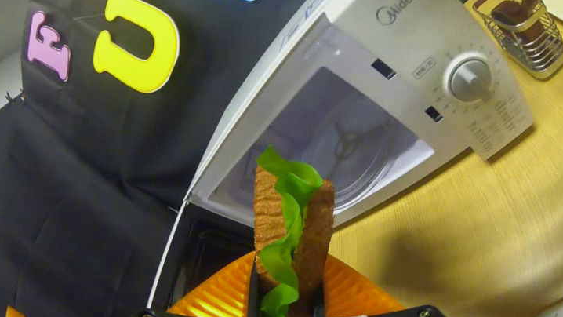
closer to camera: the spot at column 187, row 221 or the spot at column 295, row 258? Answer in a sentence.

For the spot at column 187, row 221 versus the spot at column 295, row 258, closer to the camera is the spot at column 295, row 258.

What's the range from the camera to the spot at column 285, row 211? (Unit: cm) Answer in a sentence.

In this image, the depth of the spot at column 285, row 211 is roughly 11.0 centimeters.

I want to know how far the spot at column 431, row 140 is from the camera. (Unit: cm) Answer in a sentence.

From the lens, the spot at column 431, row 140 is about 23.3 centimeters away.

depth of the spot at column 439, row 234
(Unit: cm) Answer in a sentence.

The spot at column 439, row 234 is at a depth of 23.0 centimeters.

